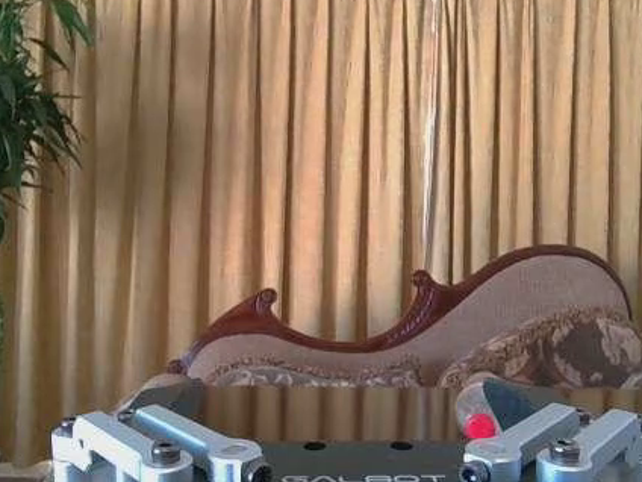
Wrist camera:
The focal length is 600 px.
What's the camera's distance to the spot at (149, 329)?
2.65 m
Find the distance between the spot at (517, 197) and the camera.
2.82 m
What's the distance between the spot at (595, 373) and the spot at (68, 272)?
2.11 m
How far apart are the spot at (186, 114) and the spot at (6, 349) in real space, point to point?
1.29 m
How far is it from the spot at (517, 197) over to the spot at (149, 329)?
1.80 m
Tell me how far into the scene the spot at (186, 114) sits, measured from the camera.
2.67 m
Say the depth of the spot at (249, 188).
2.68 m
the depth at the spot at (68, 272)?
2.58 m
